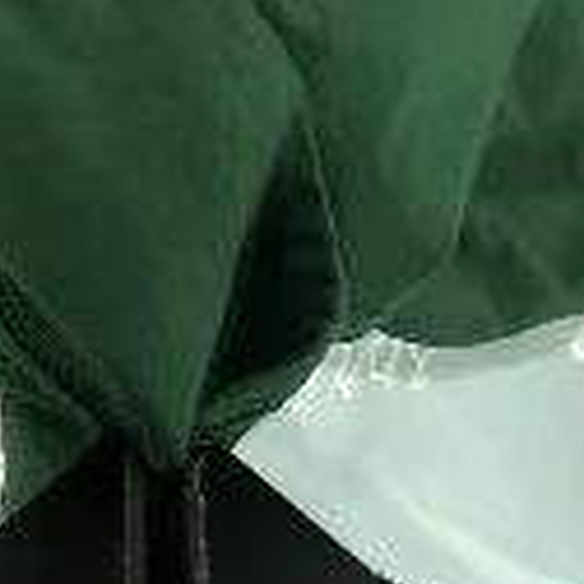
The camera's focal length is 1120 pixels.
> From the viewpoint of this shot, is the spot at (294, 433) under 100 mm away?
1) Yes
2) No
2
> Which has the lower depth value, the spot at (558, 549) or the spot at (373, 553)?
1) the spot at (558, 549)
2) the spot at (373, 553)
2
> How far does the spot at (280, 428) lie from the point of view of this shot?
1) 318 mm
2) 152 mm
1
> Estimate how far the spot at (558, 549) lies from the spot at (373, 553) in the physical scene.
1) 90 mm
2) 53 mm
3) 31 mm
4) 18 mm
1
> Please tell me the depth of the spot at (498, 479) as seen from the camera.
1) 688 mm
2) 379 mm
2
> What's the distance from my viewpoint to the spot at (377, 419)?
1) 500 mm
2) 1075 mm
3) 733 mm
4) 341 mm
4
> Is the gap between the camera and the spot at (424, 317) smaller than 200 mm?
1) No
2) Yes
1
